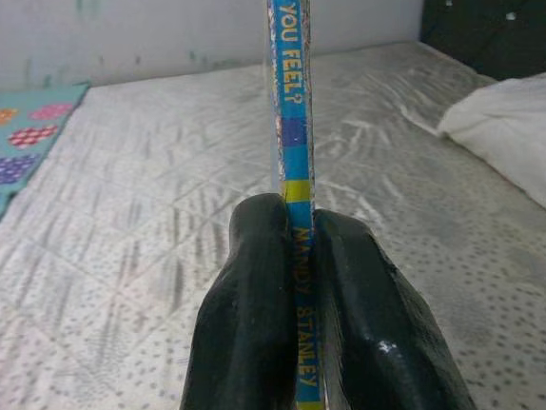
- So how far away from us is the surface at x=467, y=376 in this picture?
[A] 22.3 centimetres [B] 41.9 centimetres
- B
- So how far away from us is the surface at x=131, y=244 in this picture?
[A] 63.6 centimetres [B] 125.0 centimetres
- A
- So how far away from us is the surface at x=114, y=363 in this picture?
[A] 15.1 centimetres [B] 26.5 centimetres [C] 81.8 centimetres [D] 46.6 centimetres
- D
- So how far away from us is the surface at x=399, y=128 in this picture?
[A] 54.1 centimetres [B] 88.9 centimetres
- B
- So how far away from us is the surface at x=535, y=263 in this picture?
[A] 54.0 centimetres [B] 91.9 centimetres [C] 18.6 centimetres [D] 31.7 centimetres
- A
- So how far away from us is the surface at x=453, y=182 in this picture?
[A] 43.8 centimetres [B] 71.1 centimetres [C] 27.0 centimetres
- B
